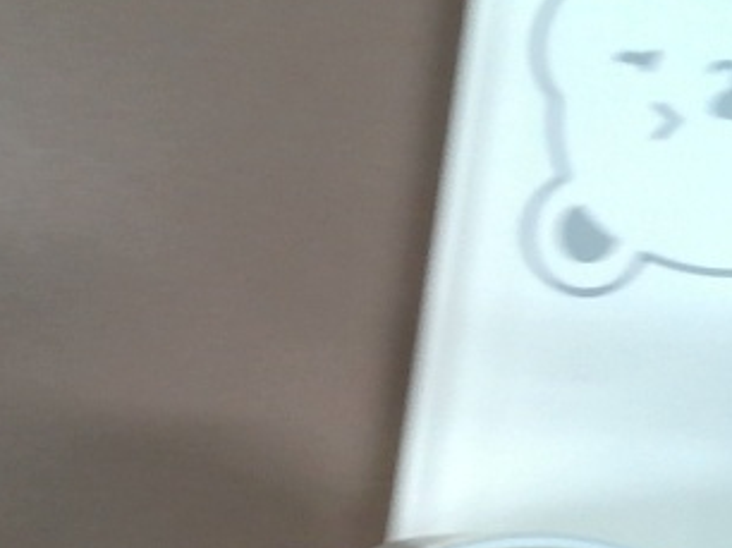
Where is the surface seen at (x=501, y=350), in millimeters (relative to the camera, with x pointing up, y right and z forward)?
(-20, 35, 241)

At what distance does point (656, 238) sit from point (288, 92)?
0.330 ft

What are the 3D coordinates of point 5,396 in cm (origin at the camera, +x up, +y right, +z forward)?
(-3.2, -9.6, 24.1)

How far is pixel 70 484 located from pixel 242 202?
3.48 inches

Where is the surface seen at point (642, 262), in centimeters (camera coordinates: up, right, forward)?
(0.2, 7.0, 24.2)

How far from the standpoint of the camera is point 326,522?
0.799 ft

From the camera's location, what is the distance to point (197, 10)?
0.792 ft

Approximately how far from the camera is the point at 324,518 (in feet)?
0.798

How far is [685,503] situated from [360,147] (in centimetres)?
12.7

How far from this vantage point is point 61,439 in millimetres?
241

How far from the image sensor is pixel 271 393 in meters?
0.243

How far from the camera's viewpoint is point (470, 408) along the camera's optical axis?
24.1cm

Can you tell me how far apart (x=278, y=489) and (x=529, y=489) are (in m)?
0.067

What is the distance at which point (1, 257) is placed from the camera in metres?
0.240

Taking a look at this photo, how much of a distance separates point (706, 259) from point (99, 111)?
160mm

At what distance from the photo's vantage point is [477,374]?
0.241 meters

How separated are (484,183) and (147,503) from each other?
0.400ft

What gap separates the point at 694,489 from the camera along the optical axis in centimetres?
24.3
